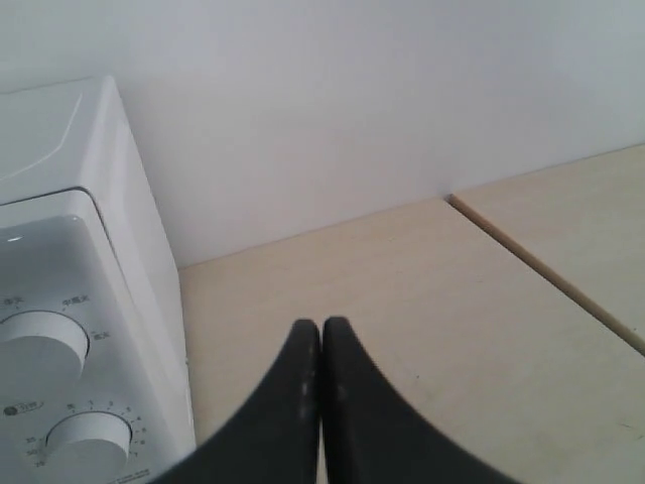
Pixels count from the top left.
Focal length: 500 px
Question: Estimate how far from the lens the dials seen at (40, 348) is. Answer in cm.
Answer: 24.3

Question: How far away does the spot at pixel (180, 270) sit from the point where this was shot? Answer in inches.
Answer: 26.0

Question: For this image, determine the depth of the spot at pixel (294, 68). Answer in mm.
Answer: 569

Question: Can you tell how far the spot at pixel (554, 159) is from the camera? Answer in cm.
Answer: 76.6

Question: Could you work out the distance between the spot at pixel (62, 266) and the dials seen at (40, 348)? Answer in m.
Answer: 0.041

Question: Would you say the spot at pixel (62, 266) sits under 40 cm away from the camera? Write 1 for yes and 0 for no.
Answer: 1

